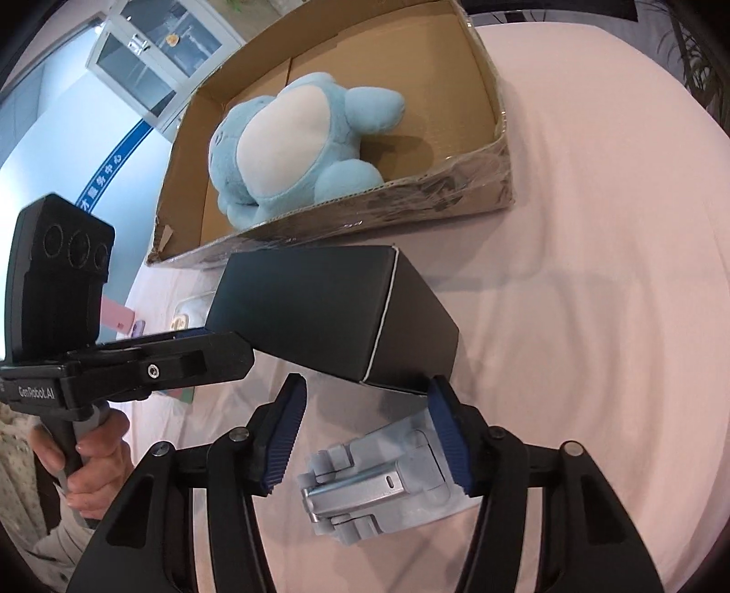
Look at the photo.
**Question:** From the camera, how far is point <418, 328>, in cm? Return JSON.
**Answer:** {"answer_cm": 10.8}

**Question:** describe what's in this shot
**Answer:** A gripper is at a black box on a table with a pale pink cloth, with a light blue plush toy in an open cardboard box behind it and a hand holding another gripper device at the left.

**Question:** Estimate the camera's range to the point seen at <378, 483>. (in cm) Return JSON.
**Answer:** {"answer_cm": 13.0}

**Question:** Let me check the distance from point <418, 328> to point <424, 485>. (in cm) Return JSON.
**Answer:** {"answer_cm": 9.3}

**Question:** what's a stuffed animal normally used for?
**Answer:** playing with or cuddling

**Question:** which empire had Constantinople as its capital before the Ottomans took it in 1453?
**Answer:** the Byzantine Empire

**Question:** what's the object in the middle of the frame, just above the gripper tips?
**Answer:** a black box

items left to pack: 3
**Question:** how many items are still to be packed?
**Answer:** There are 3 items left to pack.

